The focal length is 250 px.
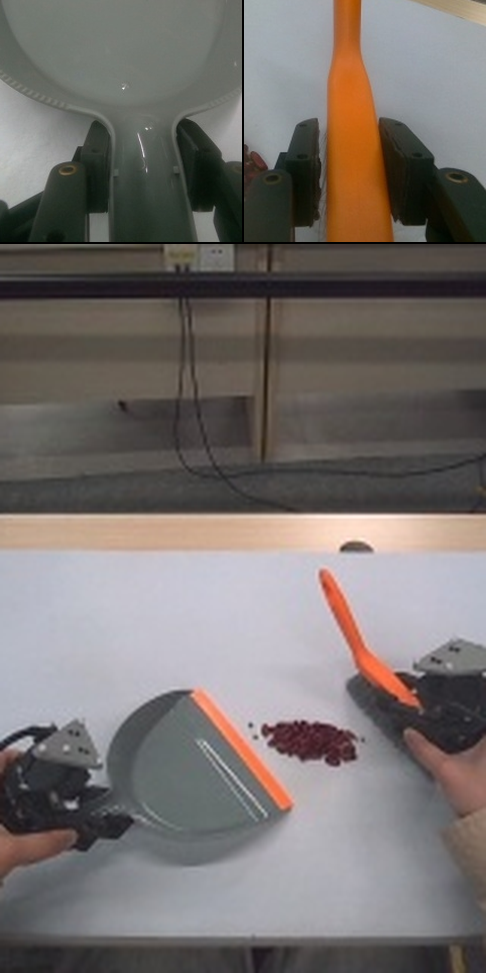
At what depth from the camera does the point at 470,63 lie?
0.26 meters

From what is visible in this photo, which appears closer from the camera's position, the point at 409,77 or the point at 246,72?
the point at 246,72

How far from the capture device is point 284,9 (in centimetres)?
27.4

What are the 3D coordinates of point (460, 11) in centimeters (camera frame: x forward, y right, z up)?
(36.7, 13.0, 15.2)

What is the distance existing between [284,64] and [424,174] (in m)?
0.18

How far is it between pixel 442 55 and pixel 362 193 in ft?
0.72

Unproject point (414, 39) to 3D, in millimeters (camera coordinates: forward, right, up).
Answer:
(273, 51, 87)

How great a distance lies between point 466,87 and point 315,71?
13.7cm

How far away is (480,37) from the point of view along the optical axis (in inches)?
11.51

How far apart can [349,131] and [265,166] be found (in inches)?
3.52

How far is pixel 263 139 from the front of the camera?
0.552ft

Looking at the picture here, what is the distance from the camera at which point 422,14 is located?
308mm

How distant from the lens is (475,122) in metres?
0.21

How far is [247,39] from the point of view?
23.3 centimetres

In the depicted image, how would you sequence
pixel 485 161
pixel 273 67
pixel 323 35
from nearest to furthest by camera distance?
pixel 485 161 → pixel 273 67 → pixel 323 35

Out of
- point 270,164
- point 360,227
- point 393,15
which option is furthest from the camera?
point 393,15

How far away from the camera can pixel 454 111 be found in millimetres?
217

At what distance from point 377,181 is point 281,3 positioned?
0.27m

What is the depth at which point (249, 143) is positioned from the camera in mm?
164

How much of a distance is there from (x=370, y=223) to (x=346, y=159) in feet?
0.07

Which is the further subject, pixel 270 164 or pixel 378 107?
pixel 378 107

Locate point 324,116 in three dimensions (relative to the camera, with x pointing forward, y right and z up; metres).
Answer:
(0.190, -0.032, 0.004)

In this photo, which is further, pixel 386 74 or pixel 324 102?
pixel 386 74
